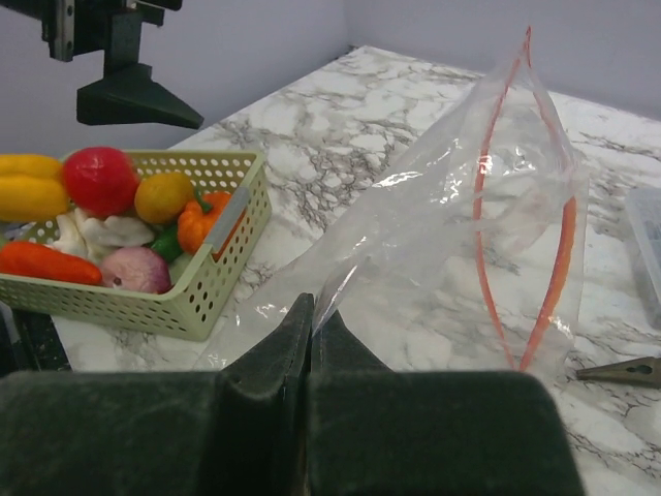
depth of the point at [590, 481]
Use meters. about 0.268 meters
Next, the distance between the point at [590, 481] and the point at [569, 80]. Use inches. about 21.1 inches
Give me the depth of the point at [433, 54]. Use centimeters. about 73.4 centimeters
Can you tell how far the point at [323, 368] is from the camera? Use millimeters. about 80 millimeters
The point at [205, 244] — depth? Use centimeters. about 36.1 centimeters
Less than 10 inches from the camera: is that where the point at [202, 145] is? no
